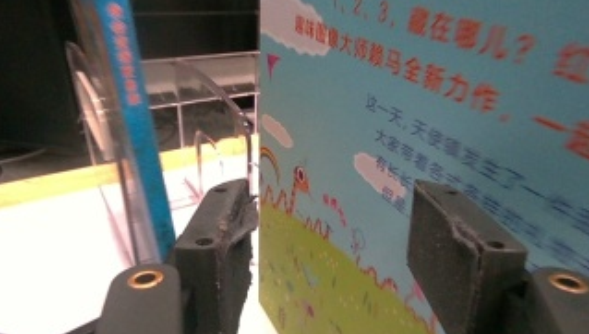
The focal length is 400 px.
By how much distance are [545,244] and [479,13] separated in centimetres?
6.0

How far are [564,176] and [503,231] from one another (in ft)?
0.10

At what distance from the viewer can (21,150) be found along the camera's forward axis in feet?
5.77

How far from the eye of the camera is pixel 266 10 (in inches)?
7.27

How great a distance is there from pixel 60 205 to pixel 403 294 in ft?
1.10

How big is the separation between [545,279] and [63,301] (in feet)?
0.96

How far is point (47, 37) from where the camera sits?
1.35 m

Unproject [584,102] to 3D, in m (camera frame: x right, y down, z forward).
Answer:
(0.062, -0.014, 0.086)

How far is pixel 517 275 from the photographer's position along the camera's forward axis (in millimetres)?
68

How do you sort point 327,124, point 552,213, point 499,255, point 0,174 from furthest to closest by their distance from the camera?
point 0,174
point 327,124
point 552,213
point 499,255

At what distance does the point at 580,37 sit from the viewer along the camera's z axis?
8.5 cm

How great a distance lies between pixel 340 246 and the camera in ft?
0.57

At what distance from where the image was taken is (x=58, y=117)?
1.50 meters

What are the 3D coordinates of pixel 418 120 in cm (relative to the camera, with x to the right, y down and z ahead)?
(3.8, -1.4, 12.4)

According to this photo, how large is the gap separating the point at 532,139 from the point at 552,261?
0.03m

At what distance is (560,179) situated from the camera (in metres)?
0.09

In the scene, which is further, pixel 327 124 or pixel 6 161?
pixel 6 161

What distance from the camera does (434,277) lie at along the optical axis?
85 mm

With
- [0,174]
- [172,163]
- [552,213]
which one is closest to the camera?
[552,213]

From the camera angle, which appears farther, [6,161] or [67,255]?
[6,161]

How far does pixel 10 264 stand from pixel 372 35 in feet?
1.01

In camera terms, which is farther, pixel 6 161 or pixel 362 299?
pixel 6 161

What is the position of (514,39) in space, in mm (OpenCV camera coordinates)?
(52, -30, 96)
